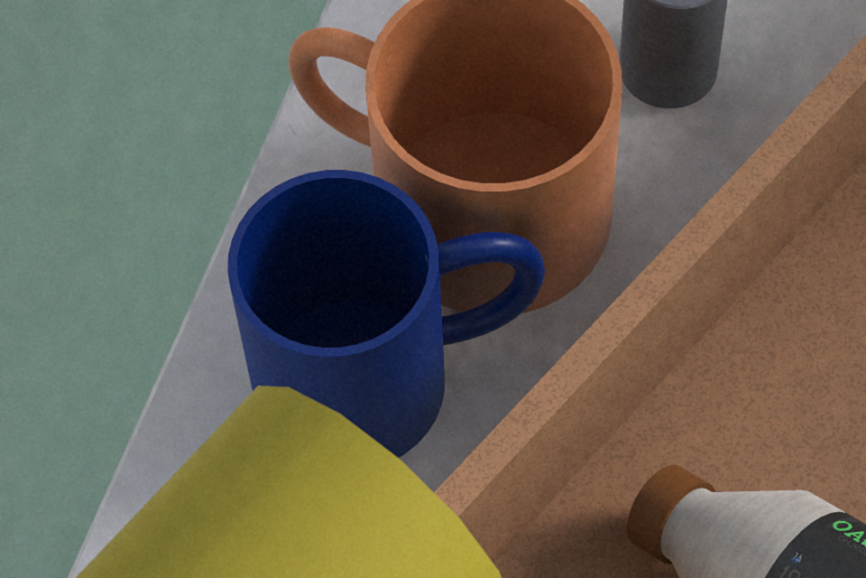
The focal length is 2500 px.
Q1. Is the mug at column 487, row 126 less than 40 centimetres away from where the picture was taken?
A1. No

Q2. Tell me the distance from the camera to point column 64, row 174. Say it as you would aloud.
A2. One hundred thirty-four centimetres

Q3. Tell me whether point column 731, row 456 is closer to the camera than point column 70, row 381.
A3. Yes

Q4. How far is the mug at column 487, row 126 from point column 453, row 554? Say it as you would aloud.
A4. Forty-four centimetres

